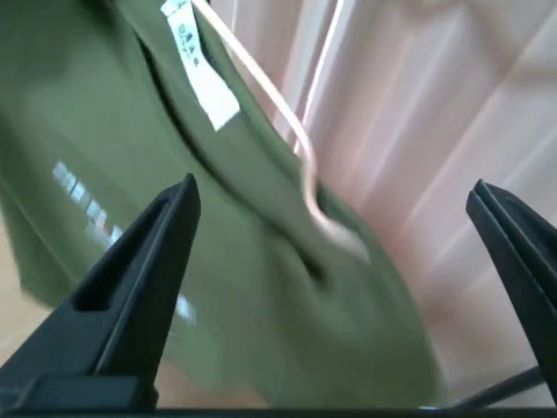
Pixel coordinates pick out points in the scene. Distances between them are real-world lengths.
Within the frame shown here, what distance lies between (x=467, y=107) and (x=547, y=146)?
0.120 m

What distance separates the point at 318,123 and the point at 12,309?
0.927m

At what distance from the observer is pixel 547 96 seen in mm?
451

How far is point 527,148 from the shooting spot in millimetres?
499

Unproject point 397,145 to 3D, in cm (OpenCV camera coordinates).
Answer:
(20.4, -10.8, 62.8)

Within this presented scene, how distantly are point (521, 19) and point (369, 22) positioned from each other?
0.192 metres

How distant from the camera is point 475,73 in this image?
49.2cm

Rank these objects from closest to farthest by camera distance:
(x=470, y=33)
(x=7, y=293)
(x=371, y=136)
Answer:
(x=470, y=33) < (x=371, y=136) < (x=7, y=293)

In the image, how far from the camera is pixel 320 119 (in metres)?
0.674

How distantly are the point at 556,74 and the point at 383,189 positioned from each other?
0.330m

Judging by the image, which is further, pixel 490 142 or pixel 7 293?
pixel 7 293

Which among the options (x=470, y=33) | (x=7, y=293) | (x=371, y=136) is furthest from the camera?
(x=7, y=293)

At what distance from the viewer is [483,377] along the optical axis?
2.716ft

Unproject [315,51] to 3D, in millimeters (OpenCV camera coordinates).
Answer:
(65, -276, 655)

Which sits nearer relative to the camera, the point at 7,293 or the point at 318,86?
the point at 318,86

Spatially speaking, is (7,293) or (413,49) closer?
(413,49)

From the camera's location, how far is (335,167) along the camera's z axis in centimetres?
74.0

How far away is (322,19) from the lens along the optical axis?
617 millimetres

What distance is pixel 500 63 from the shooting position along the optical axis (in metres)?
0.465

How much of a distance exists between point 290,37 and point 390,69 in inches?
7.34

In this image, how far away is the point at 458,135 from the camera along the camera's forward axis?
55.3 cm

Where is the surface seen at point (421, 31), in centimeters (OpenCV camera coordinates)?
(20.2, -25.0, 51.2)

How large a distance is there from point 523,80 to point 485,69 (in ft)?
0.165
